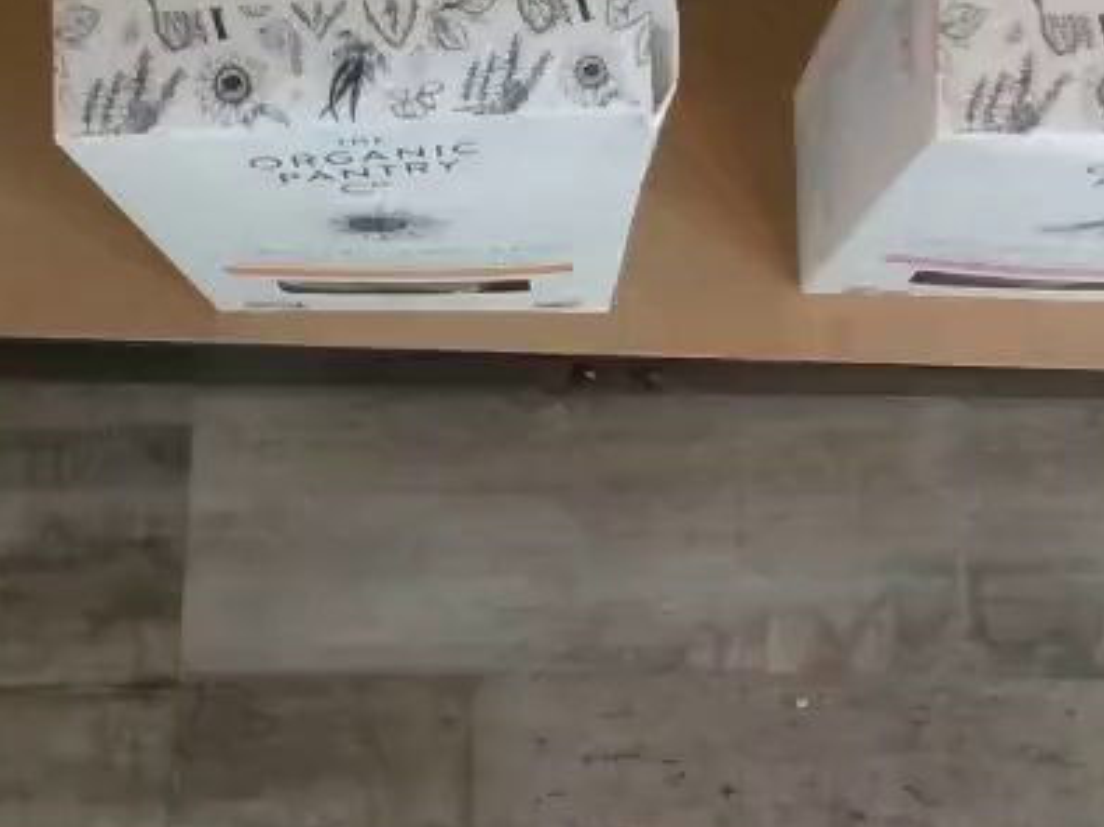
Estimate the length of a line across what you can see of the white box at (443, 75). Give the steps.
Physical span ≈ 12.3 cm
Endpoints: (57, 75), (674, 75)
Span in pixels = 674 - 57 = 617 px
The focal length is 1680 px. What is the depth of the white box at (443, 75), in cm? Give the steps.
Depth = focal length × physical span / span in pixels = 1680 × 12.3 / 617 = 33.5 cm
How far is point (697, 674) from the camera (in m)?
0.56
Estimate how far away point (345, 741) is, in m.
0.55
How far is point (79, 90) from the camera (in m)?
0.33
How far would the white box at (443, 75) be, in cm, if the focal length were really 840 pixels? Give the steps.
Depth = focal length × physical span / span in pixels = 840 × 12.3 / 617 = 16.7 cm
